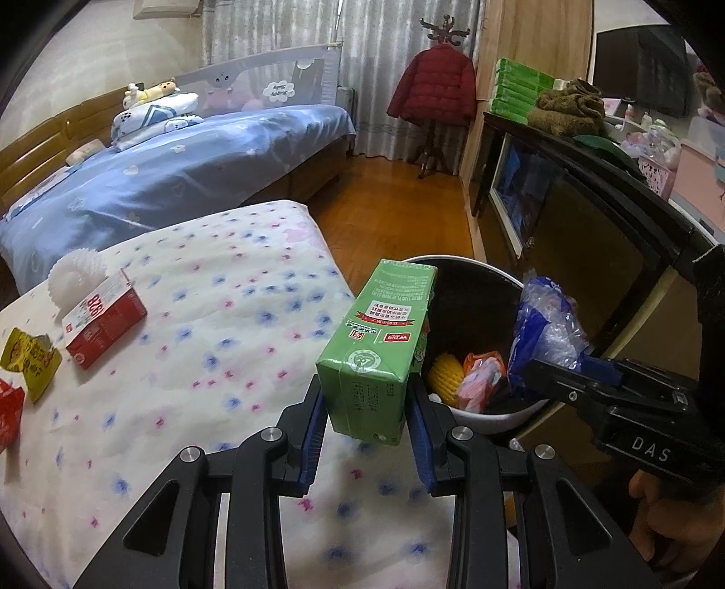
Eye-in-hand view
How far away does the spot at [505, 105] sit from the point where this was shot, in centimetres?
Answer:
97.9 centimetres
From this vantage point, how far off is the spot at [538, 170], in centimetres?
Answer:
57.7 centimetres
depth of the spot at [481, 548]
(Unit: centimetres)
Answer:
4.0 centimetres
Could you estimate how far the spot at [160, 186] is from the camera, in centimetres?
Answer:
42.6 centimetres
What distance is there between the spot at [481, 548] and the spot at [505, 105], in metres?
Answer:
1.540 metres
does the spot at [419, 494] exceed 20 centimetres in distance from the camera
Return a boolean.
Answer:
false
